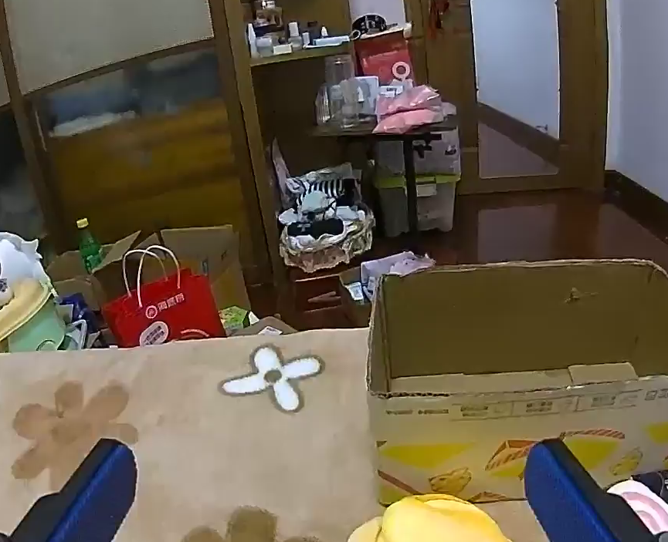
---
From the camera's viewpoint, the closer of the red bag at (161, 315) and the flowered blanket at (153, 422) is the flowered blanket.
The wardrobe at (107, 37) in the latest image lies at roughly 1.13 m from the camera.
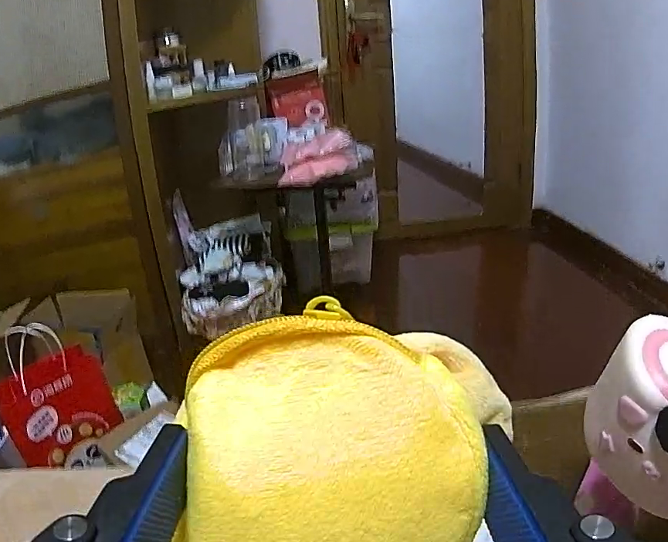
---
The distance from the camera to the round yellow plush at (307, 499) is 0.09 m.
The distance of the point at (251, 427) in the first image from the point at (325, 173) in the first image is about 1.15 m.
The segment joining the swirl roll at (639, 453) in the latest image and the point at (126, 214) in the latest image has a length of 1.28 m.
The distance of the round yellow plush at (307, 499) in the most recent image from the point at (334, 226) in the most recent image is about 1.42 m.
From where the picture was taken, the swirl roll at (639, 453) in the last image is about 0.14 m away.
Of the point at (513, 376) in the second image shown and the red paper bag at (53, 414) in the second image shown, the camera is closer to the red paper bag at (53, 414) in the second image shown.
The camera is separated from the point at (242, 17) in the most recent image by 1.25 m.
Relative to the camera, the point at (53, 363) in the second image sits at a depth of 0.80 m.
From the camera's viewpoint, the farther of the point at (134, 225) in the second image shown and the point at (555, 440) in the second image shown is the point at (134, 225) in the second image shown.
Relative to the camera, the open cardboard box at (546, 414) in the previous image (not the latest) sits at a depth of 0.25 m.
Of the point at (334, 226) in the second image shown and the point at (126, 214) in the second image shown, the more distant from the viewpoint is the point at (334, 226) in the second image shown.
